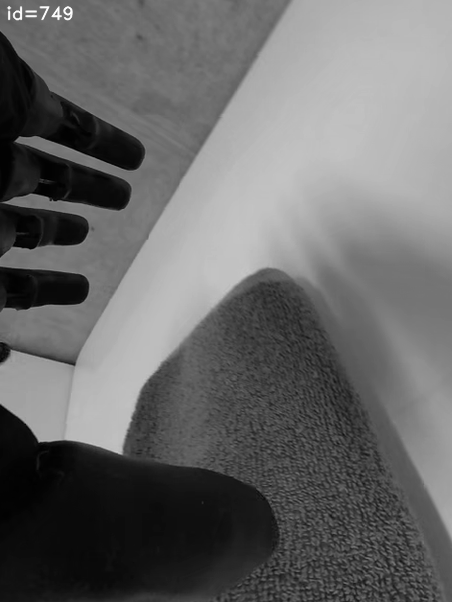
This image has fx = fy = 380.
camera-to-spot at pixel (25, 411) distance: 73.3 cm
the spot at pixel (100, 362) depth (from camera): 70.6 cm
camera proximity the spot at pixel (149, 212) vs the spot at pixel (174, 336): The spot at pixel (174, 336)
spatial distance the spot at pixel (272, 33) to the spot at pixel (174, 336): 44.3 cm
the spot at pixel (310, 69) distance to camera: 40.0 cm
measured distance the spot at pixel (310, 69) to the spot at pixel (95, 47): 30.6 cm
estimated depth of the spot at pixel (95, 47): 51.1 cm
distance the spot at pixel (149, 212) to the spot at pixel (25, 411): 45.9 cm
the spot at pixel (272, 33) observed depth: 52.9 cm
